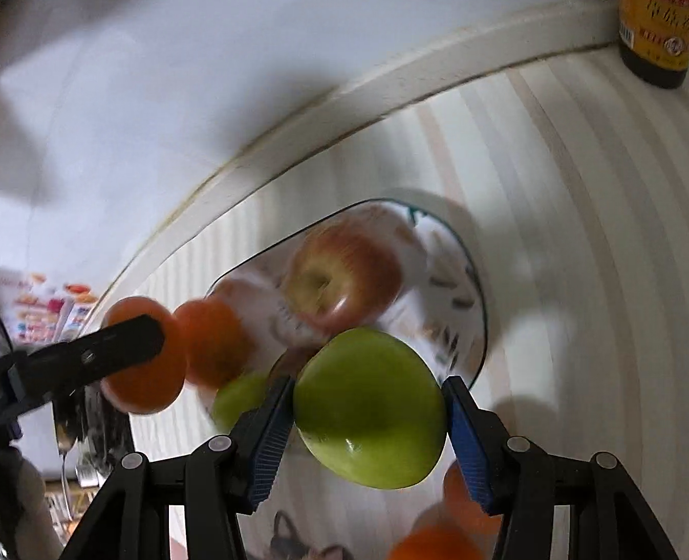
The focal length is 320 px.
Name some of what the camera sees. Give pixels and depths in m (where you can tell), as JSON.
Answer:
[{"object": "green apple", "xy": [370, 408], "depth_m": 0.092}, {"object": "dark sauce bottle", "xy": [659, 14]}, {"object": "tray", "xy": [472, 280], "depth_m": 0.160}, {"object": "red apple", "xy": [345, 275], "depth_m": 0.147}]

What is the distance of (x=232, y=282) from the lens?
0.266 meters

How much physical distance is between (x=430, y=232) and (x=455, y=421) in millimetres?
112

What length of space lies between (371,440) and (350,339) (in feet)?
0.118

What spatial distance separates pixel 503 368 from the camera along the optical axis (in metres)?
0.159

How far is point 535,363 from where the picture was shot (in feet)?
0.489

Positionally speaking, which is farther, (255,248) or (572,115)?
(255,248)

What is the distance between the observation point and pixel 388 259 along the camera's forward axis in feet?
0.487

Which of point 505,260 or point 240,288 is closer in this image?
point 505,260

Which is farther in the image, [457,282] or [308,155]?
[308,155]

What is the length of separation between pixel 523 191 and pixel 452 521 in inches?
8.56

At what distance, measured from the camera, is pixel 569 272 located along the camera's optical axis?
0.479 feet

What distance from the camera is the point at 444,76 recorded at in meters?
0.197

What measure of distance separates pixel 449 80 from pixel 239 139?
182 mm

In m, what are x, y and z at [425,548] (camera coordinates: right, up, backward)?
(0.045, -0.159, -0.133)

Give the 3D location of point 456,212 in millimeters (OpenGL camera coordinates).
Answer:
(71, 44, -191)

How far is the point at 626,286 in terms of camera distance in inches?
4.90

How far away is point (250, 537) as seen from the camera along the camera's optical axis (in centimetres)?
24.7
